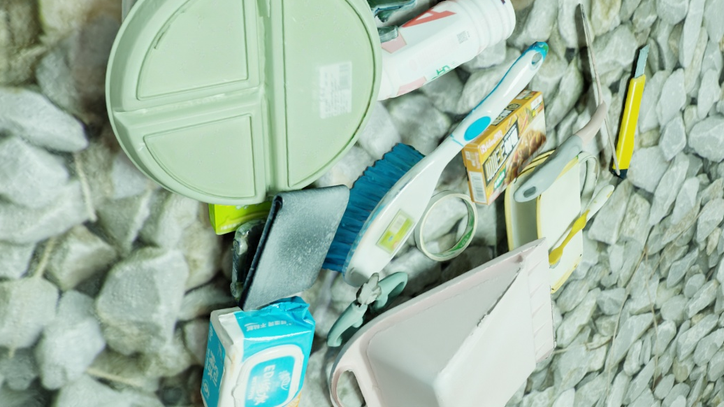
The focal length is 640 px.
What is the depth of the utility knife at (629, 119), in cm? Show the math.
Opposite edges: (644, 45), (618, 177)
Physical span across the line of sight ≈ 18.9 cm
Span in pixels = √((644 − 618)² + (177 − 45)²) = 135 px
Distance = focal length × physical span ÷ span in pixels = 640 × 18.9 ÷ 135 = 89.6 cm
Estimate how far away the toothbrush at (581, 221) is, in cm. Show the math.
Opposite edges: (611, 184), (549, 263)
Physical span across the line of sight ≈ 13.0 cm
Span in pixels = √((611 − 549)² + (263 − 184)²) = 100 px
Distance = focal length × physical span ÷ span in pixels = 640 × 13.0 ÷ 100 = 83.2 cm
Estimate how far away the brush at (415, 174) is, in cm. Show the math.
Opposite edges: (544, 42), (325, 268)
Physical span across the line of sight ≈ 32.3 cm
Span in pixels = √((544 − 325)² + (268 − 42)²) = 315 px
Distance = focal length × physical span ÷ span in pixels = 640 × 32.3 ÷ 315 = 65.6 cm
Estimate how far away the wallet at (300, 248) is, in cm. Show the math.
Opposite edges: (347, 187), (242, 309)
Physical span across the line of sight ≈ 15.1 cm
Span in pixels = √((347 − 242)² + (309 − 187)²) = 161 px
Distance = focal length × physical span ÷ span in pixels = 640 × 15.1 ÷ 161 = 60.0 cm
